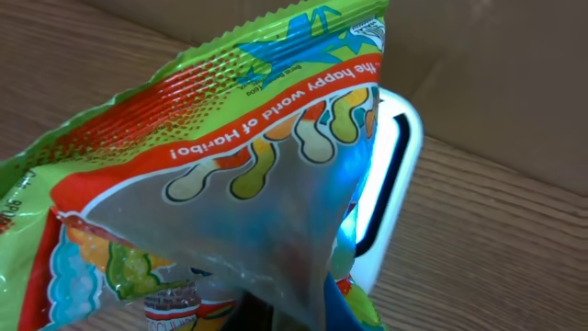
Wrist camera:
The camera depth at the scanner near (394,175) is 15.5cm.
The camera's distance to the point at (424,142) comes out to 25.9cm.
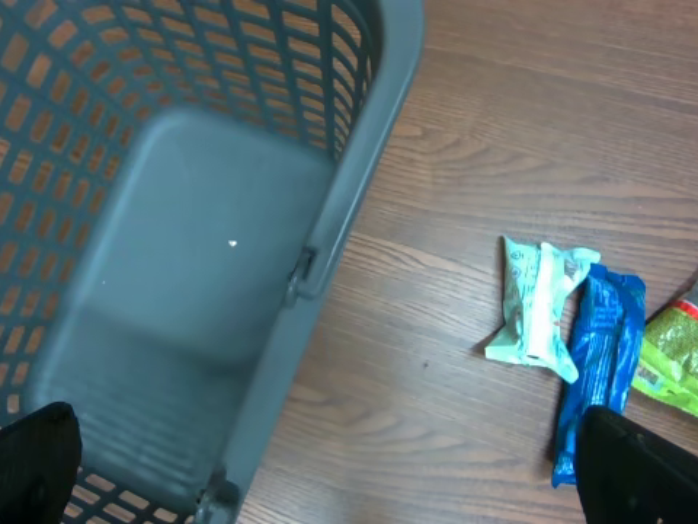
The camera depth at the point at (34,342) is 42.9cm.
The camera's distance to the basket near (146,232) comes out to 46.4cm.
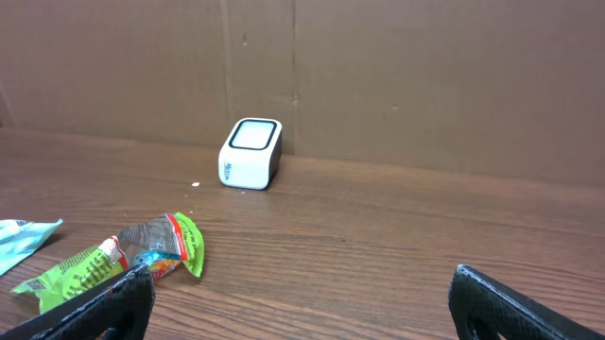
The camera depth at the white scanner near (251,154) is 51.0cm.
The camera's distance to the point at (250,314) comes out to 29.9cm.
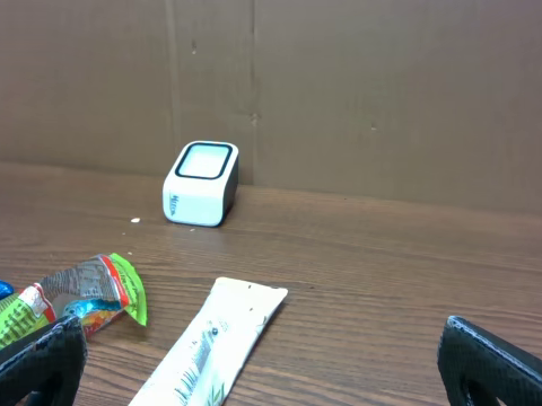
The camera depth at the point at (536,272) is 44.2cm.
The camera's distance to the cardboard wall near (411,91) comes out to 55.3cm.
